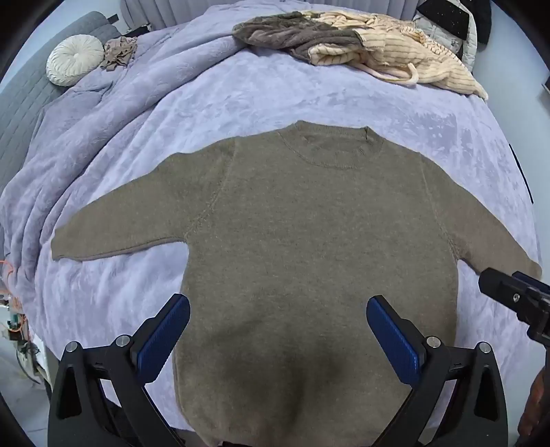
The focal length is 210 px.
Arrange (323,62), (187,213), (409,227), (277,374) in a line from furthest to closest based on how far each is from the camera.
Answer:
(323,62), (187,213), (409,227), (277,374)

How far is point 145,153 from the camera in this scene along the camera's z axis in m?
0.376

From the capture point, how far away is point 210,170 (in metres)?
0.327

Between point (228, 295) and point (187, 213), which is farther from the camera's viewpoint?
point (187, 213)

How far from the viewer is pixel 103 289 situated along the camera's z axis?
0.965ft

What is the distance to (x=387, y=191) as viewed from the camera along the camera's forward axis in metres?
0.283

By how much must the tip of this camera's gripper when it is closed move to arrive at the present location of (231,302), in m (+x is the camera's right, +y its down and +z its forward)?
(-0.057, 0.053, 0.120)

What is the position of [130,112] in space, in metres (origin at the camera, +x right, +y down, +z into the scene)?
(-0.354, -0.290, 0.355)

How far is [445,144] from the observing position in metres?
0.291

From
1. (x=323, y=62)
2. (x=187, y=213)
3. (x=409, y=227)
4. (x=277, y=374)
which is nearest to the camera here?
(x=277, y=374)

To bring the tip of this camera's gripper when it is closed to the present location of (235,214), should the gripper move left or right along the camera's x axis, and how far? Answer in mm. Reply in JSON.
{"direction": "left", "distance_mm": 58}

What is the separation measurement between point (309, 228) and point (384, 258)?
0.110 m

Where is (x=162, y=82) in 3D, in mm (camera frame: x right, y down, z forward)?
(-285, -374, 369)

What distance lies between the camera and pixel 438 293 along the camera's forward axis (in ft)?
0.730

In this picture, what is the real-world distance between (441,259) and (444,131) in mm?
278

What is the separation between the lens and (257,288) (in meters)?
0.256

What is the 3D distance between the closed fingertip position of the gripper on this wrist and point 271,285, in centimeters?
13.0

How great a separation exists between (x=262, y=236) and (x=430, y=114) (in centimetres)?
42.8

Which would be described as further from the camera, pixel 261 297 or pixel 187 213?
pixel 187 213

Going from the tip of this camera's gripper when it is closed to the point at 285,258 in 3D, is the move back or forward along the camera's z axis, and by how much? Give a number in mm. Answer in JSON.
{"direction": "forward", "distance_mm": 138}

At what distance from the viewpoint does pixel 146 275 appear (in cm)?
29.4

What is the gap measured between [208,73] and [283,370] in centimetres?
64.7

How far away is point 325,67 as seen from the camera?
1.250 ft

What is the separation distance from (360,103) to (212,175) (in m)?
0.308

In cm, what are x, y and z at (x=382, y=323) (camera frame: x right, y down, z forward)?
(5.3, 4.5, 9.0)

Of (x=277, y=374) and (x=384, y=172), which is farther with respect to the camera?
(x=384, y=172)

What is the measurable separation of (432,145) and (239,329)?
0.449 meters
